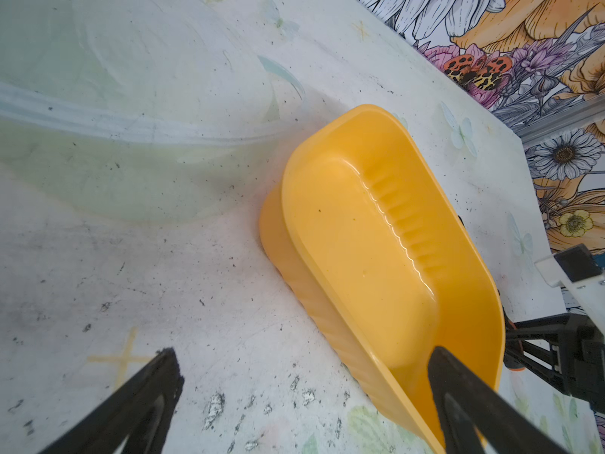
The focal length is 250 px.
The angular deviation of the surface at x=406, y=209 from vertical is 7°.
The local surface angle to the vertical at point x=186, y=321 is 90°.
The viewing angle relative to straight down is 35°.
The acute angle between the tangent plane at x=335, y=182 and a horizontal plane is 3°.
